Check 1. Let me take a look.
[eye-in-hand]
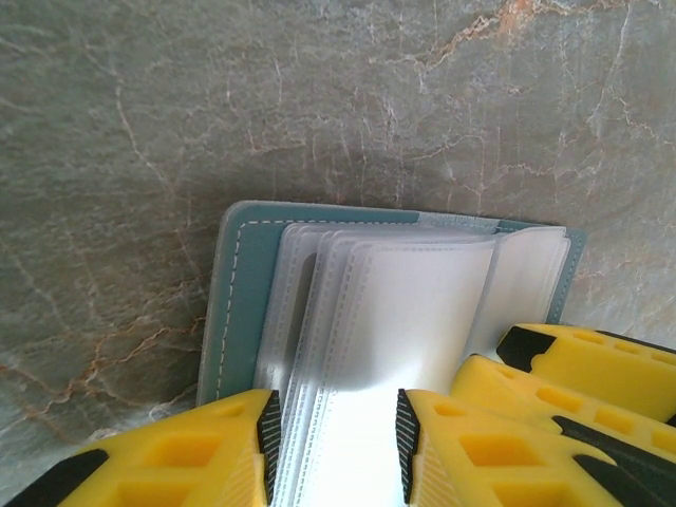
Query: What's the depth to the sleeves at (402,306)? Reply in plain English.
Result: Somewhere near 108 millimeters.
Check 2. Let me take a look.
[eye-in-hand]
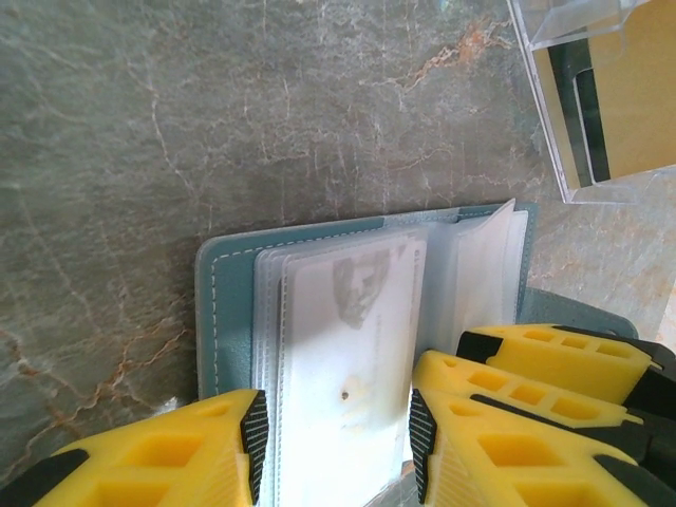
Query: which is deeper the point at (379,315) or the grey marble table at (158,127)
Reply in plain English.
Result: The point at (379,315).
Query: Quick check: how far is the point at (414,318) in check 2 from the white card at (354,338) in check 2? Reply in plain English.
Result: Straight line: 29 millimeters.
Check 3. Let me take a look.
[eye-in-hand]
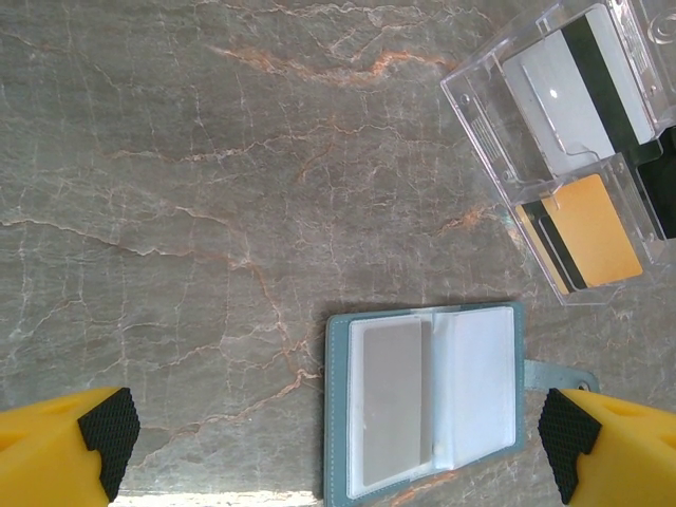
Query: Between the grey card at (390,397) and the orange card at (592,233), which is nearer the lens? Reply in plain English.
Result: The grey card sits closer.
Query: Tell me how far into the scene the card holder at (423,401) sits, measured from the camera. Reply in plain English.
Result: That's 244 millimeters.
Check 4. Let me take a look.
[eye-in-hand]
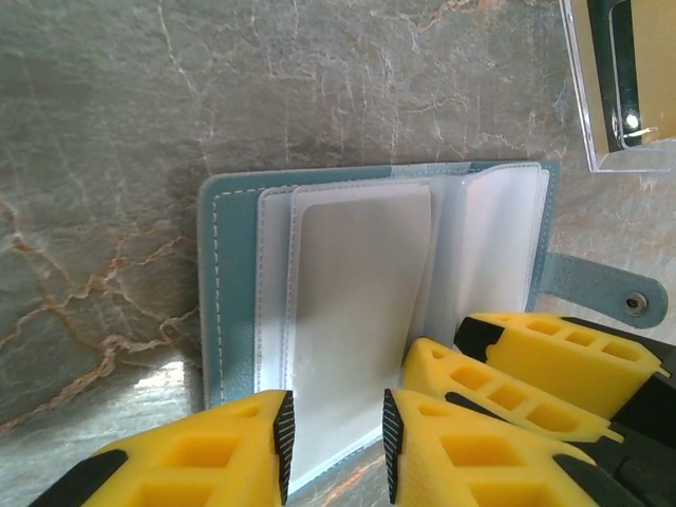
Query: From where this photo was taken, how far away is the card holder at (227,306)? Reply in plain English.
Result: I'd say 100 millimeters.
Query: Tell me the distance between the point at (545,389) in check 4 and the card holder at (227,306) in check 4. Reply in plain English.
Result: roughly 112 millimeters
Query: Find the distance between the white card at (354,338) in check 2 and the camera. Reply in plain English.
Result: 115 millimeters.
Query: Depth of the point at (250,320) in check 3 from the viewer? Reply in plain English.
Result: 205 millimeters from the camera.
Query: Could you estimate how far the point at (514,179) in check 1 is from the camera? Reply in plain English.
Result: Approximately 141 millimeters.
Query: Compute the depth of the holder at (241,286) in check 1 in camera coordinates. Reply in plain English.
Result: I'd estimate 91 millimeters.
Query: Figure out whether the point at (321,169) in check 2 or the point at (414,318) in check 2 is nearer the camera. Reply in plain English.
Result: the point at (321,169) in check 2
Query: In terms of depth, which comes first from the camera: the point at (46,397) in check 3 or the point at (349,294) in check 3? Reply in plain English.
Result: The point at (46,397) in check 3 is closer to the camera.
